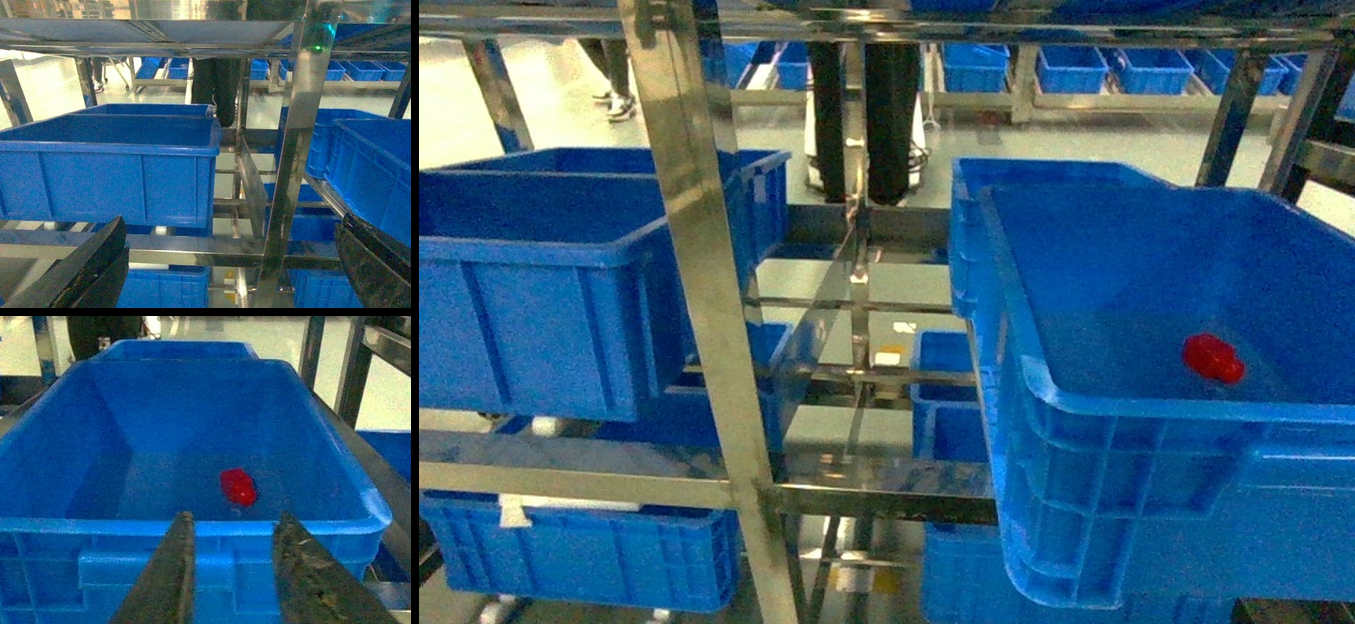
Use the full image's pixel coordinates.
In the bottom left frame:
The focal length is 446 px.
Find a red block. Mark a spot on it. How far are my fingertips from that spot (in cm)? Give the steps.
Where the fingertips would meet: at (227, 541), depth ≈ 10.1 cm
Red block: at (239, 485), depth ≈ 60.6 cm
Ahead = object depth − fingertip depth = 60.6 − 10.1 = 50.5 cm
Right of the fingertips ≈ 6.0 cm
Down from the fingertips ≈ 3.8 cm
Distance = √(ahead² + right² + down²) = √(50.5² + 6.0² + 3.8²) = 51.0 cm
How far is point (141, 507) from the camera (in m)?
0.613
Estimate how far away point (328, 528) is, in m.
0.296
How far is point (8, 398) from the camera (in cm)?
116.8
